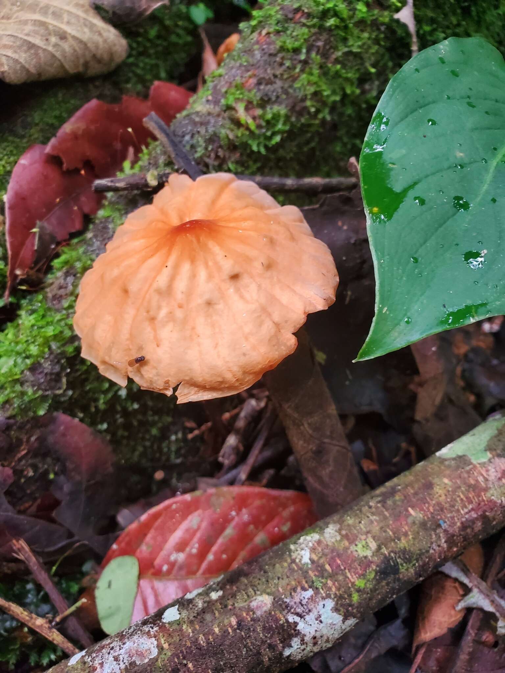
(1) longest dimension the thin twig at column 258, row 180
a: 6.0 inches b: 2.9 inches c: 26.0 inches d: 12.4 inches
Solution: b
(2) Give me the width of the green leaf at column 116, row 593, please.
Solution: 0.4 inches
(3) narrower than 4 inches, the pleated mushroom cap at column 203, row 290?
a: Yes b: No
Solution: a
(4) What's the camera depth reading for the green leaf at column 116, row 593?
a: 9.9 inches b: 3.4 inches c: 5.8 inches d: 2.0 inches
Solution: c
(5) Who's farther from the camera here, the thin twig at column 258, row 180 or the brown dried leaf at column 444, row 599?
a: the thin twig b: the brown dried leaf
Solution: a
